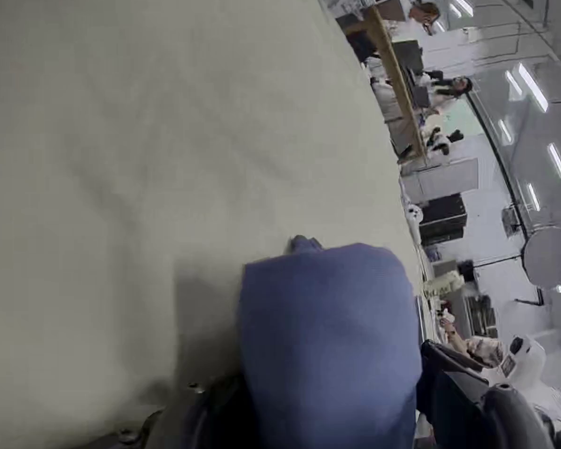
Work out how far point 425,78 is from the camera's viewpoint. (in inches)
135.6 inches from the camera.
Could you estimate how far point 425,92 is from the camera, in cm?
It's roughly 189.6 centimetres from the lens.
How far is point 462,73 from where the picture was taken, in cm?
About 495.2 centimetres from the camera.
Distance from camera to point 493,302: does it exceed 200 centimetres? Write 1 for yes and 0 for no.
1
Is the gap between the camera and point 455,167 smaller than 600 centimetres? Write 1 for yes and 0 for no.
1
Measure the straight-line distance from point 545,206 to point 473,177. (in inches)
About 119.0 inches apart.
